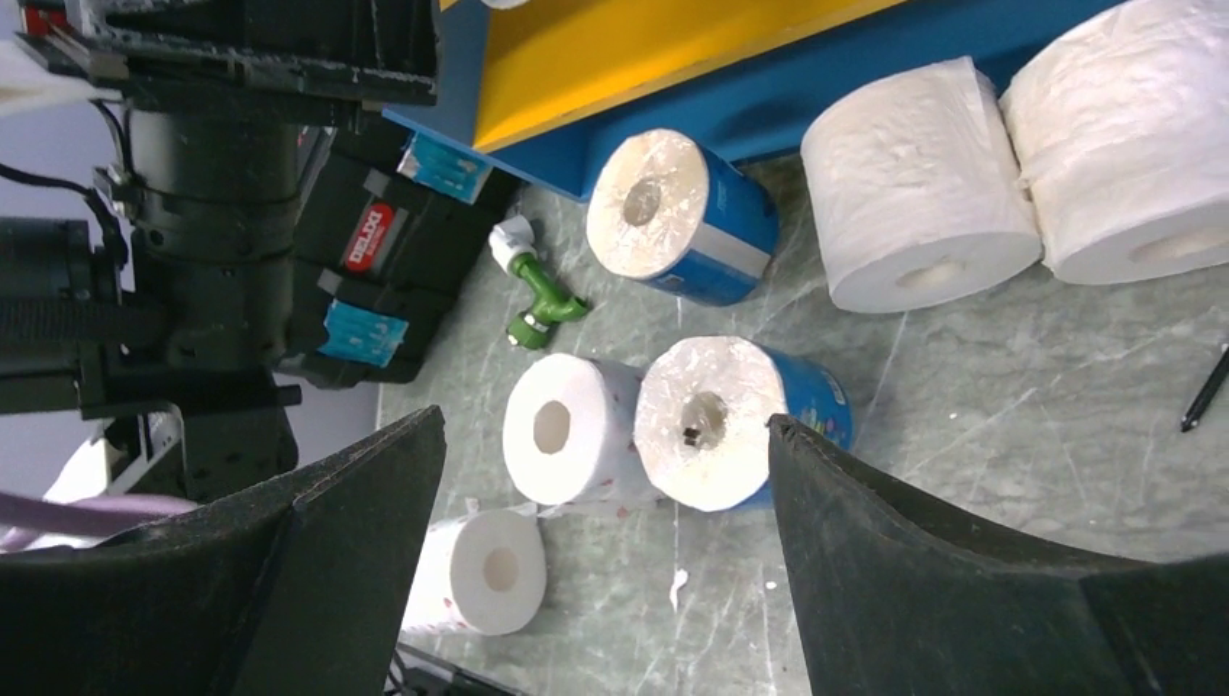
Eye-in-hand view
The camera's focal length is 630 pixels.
narrower than 0.05 m, the blue roll located at 680,225?
Answer:
no
distance the dotted white roll located at 923,210 and the blue roll located at 680,225
[m]
Answer:
0.156 m
Measure the blue roll located at 680,225 for me, longest side. [m]
Answer:
0.144 m
Which is farther away in this picture, the blue roll located at 680,225 or the dotted white roll located at 923,210?
Answer:
the blue roll
